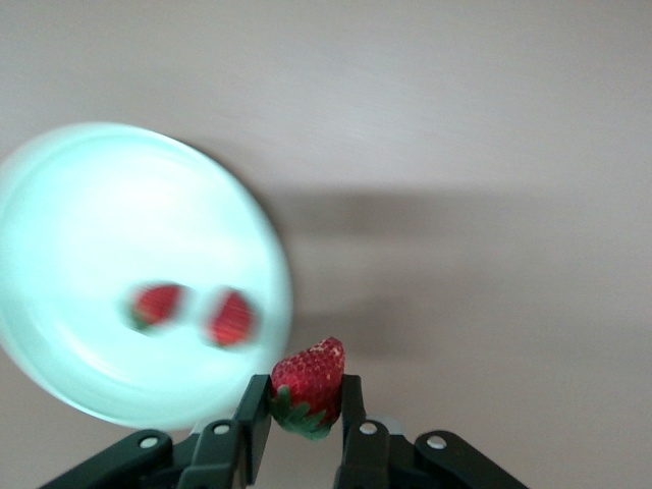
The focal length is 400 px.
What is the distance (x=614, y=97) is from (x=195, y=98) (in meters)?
0.252

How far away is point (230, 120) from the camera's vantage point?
250 mm

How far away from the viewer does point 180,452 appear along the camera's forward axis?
0.113m

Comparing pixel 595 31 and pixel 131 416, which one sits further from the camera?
pixel 131 416

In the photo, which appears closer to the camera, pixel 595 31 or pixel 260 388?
pixel 260 388

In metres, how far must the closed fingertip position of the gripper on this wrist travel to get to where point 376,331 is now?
0.113

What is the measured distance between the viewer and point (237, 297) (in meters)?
0.260

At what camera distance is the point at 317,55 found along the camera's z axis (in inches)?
9.34

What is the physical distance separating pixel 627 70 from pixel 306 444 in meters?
0.317

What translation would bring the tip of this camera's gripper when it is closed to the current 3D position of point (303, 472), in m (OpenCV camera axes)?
(-0.009, 0.107, 0.132)

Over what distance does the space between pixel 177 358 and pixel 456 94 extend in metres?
0.253

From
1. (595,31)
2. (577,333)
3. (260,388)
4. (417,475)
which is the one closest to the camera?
(417,475)

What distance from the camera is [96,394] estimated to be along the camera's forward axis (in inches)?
10.98

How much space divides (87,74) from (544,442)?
395mm

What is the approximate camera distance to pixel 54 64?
253 millimetres

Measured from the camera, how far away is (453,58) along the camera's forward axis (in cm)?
23.1

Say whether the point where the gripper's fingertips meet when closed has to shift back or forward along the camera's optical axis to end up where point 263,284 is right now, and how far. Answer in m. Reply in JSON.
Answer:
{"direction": "forward", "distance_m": 0.090}

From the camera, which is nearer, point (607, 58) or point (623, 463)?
point (607, 58)

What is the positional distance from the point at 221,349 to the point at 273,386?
0.430 ft

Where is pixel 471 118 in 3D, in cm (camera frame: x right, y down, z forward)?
(8.5, -7.8, 23.6)

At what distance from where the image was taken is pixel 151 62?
247 millimetres

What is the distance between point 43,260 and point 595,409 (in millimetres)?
391

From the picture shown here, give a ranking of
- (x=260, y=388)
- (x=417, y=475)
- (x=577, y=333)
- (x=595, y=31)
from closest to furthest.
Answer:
(x=417, y=475)
(x=260, y=388)
(x=595, y=31)
(x=577, y=333)

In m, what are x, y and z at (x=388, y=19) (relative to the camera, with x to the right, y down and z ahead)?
(0.035, -0.134, 0.230)

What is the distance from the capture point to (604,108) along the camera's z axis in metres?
0.229

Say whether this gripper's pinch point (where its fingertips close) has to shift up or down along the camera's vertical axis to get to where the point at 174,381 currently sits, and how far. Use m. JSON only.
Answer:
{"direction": "down", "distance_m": 0.032}

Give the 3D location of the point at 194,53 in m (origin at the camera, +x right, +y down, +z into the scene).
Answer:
(-0.084, -0.121, 0.243)
